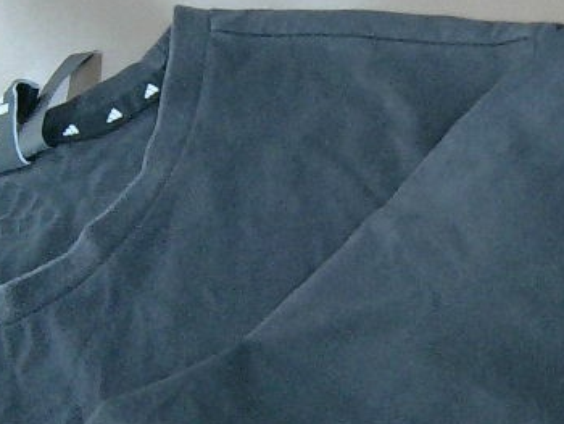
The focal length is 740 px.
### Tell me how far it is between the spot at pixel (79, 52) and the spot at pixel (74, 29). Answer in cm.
I get 2.0 centimeters.

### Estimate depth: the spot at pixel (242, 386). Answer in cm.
Depth: 24.5 centimeters.

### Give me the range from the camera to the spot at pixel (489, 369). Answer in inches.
Around 8.6 inches.

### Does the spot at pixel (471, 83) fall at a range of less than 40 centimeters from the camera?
yes

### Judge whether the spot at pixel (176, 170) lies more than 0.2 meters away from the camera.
yes

